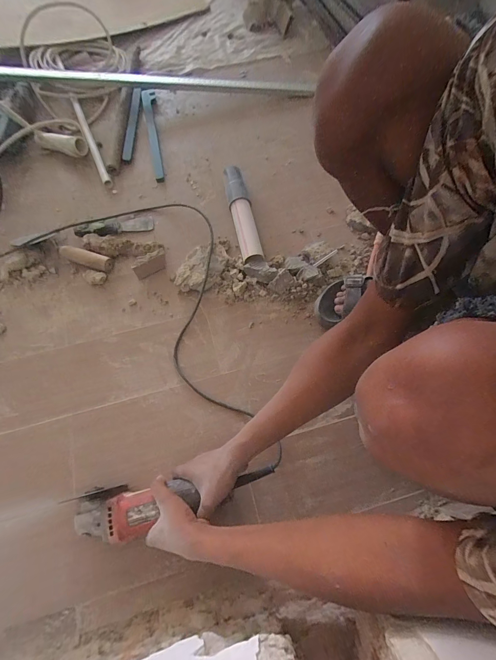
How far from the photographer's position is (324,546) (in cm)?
28.9

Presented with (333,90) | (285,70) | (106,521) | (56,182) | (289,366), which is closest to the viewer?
(333,90)

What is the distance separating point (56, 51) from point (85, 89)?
18.6 centimetres

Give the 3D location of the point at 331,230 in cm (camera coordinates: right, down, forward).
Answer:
(20.7, -24.8, 73.2)

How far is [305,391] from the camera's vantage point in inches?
15.72

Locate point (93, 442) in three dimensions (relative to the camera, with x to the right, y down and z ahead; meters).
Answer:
(-0.285, 0.209, 0.544)

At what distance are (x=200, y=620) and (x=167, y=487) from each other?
183 mm

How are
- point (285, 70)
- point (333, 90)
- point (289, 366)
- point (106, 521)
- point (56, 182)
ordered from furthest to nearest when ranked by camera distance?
point (285, 70)
point (56, 182)
point (289, 366)
point (106, 521)
point (333, 90)

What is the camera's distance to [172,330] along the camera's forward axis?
2.083 ft

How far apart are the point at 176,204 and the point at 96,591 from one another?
78.9cm

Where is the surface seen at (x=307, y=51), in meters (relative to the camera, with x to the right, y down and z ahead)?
(0.208, -0.973, 1.028)

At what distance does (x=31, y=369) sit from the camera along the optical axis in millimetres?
605

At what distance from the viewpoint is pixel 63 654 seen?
0.424 m

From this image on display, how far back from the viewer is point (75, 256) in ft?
2.249

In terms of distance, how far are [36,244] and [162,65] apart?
0.790 metres

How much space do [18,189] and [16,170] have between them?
55 mm

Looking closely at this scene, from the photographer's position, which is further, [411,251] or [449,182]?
[411,251]

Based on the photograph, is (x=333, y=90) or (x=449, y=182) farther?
(x=333, y=90)

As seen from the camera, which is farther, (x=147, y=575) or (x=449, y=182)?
(x=147, y=575)

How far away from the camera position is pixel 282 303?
648mm

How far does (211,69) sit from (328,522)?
1263 millimetres

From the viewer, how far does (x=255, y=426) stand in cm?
41.3

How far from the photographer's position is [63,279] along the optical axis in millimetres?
680
